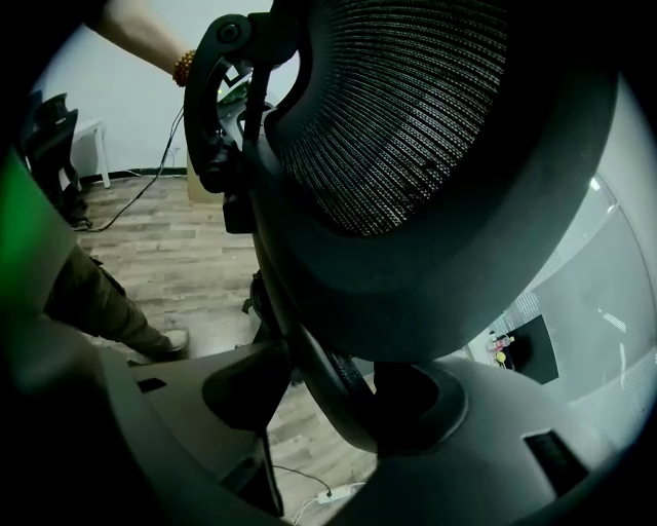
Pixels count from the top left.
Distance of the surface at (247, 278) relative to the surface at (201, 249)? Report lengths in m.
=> 0.462 m
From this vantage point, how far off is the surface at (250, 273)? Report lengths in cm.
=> Looks like 112.5 cm.
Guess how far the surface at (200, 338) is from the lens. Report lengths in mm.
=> About 713 mm from the camera.
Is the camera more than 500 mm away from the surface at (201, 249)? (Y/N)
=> Y
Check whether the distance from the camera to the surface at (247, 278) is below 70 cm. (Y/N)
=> N
